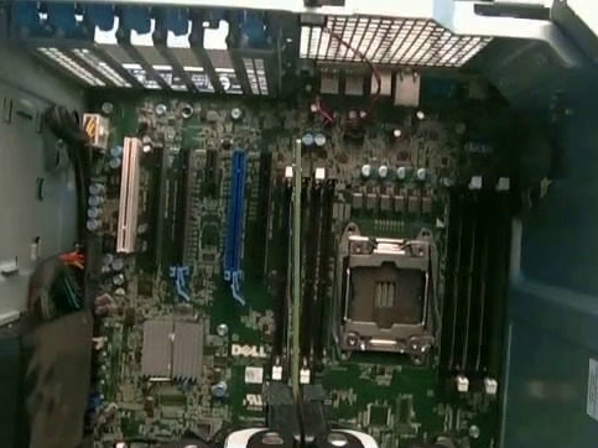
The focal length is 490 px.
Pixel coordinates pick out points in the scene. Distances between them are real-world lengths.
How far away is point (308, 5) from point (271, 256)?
7.81 inches

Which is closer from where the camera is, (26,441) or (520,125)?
(26,441)

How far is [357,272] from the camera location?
373 millimetres

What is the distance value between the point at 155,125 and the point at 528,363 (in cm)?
32.0

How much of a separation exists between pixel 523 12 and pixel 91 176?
307 millimetres

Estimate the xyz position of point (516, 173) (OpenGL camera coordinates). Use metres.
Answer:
(0.163, 0.038, -0.374)

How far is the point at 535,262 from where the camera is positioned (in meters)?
0.347

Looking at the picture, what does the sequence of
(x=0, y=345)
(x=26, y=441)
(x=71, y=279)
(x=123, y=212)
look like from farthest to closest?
(x=123, y=212)
(x=71, y=279)
(x=26, y=441)
(x=0, y=345)

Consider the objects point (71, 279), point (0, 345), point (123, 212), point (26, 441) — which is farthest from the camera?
point (123, 212)

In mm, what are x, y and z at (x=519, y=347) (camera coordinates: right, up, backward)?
(157, -88, -357)

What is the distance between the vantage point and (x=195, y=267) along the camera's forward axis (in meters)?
0.372

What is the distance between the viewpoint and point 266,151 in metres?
0.373

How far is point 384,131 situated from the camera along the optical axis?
375mm

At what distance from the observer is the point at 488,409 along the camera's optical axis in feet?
1.246

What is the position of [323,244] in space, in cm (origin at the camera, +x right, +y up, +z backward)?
(1.8, -1.5, -37.2)

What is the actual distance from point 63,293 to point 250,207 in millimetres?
149

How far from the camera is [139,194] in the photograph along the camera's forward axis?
369mm

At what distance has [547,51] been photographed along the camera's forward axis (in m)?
0.252

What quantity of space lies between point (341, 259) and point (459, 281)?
91 millimetres

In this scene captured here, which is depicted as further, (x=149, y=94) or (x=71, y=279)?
(x=149, y=94)

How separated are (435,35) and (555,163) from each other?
11.9 cm

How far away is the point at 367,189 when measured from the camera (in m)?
0.375

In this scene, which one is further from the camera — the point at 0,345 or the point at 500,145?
the point at 500,145
